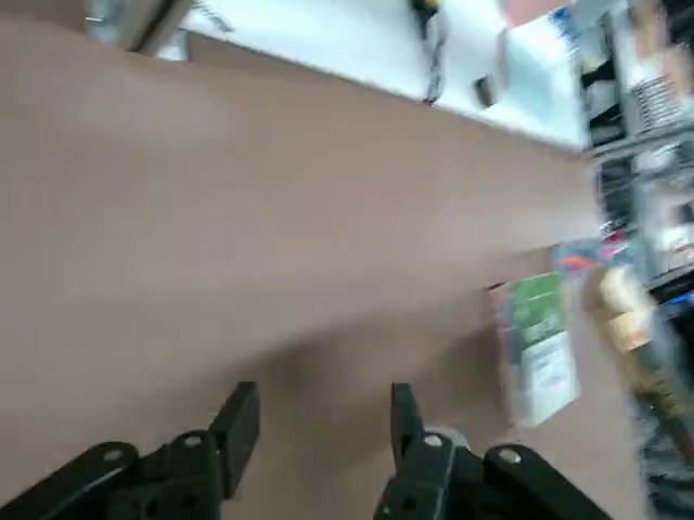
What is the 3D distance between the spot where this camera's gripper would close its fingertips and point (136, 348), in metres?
0.236

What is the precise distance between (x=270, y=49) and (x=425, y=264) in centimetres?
33.4

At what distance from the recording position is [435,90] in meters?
0.666

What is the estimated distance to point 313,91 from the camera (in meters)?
0.489

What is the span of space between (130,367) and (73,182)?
0.147m

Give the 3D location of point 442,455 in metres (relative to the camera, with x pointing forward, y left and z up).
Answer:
(0.100, -0.022, -0.045)

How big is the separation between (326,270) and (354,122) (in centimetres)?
19.7

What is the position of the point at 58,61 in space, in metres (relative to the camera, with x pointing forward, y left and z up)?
(0.316, 0.220, 0.156)

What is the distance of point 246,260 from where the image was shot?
0.405 meters

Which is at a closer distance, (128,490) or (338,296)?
(128,490)

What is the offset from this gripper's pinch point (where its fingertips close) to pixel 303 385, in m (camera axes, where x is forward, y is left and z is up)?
(0.276, 0.039, -0.072)

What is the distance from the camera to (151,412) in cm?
33.1

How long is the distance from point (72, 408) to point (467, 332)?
1.697 feet

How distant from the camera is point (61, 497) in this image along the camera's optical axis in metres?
0.085

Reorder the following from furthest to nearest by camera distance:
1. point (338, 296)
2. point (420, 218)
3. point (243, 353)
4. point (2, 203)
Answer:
1. point (420, 218)
2. point (338, 296)
3. point (243, 353)
4. point (2, 203)

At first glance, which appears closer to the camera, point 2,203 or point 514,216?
point 2,203

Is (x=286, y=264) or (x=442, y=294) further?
(x=442, y=294)

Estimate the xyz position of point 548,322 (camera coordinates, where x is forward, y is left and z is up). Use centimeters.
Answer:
(74.0, -35.2, -9.9)

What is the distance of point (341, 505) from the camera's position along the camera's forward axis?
0.445 metres

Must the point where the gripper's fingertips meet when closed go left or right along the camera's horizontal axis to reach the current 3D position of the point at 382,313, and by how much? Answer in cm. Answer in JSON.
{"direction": "right", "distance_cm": 5.0}

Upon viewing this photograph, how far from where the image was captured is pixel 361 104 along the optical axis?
1.786 ft

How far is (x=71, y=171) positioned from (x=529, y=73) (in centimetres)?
94.6

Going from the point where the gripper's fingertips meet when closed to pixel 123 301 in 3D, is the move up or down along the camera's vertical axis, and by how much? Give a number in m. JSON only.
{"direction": "up", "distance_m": 0.023}

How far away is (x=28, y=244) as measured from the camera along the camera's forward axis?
0.290 m

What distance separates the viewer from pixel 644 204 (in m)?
1.628

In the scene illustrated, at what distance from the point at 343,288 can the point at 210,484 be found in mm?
401

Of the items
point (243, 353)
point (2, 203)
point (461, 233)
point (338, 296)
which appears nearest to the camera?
point (2, 203)
